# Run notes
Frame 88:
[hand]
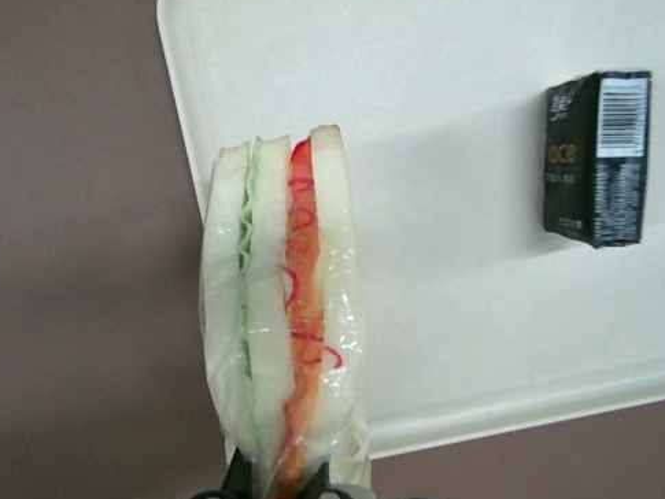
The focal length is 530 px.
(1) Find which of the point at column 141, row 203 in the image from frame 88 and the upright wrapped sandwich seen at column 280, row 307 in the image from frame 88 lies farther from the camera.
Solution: the point at column 141, row 203 in the image from frame 88
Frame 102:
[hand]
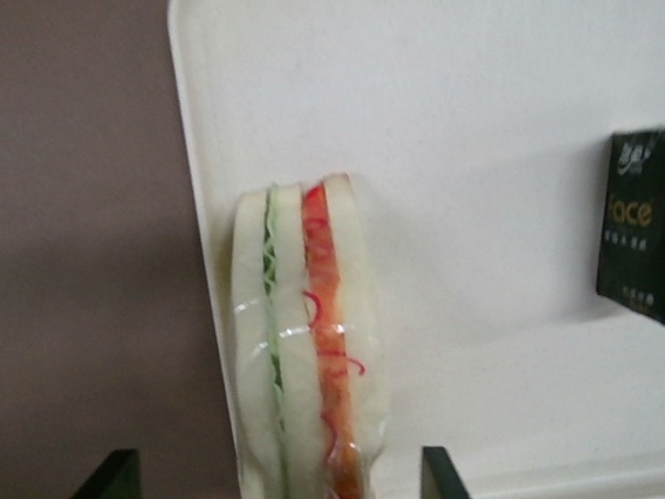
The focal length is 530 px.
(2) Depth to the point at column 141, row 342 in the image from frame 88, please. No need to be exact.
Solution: 287 mm
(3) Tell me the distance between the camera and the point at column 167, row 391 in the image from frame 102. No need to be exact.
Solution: 246 mm
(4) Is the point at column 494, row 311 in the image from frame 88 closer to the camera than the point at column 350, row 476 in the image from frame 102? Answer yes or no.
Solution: no
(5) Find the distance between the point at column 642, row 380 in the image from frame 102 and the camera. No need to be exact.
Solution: 249 mm
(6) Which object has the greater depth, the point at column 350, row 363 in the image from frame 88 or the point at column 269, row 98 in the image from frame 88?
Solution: the point at column 269, row 98 in the image from frame 88
